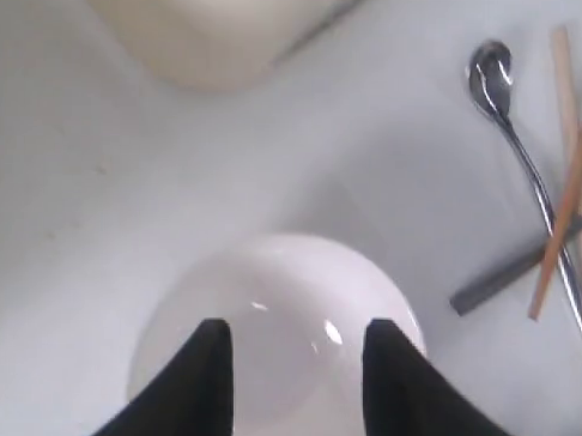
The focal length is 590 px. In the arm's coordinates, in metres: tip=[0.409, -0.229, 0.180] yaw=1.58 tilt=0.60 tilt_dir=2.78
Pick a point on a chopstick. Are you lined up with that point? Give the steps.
Chopstick: pixel (581, 158)
Spot straight below the gripper: (211, 338)
Offset right in the picture ≈ 0.201 m
Offset up in the picture ≈ 0.096 m
Picture right, in the arm's axes = (cos(yaw), sin(yaw)) = (cos(1.58), sin(1.58)) = (-0.009, 1.000)
Picture up, in the arm's axes = (-sin(yaw), cos(yaw)) = (-1.000, -0.009)
Move = offset right · picture right + offset up · picture up = 0.201 · (-0.009, 1.000) + 0.096 · (-1.000, -0.009) = (-0.098, 0.200) m
New position = tip + move = (0.409, -0.229) + (-0.098, 0.200) = (0.311, -0.029) m
Length of the move = √((-0.098)² + 0.200²) = 0.223 m
Lined up (within 0.02 m)? 0.223 ≥ 0.02, so no
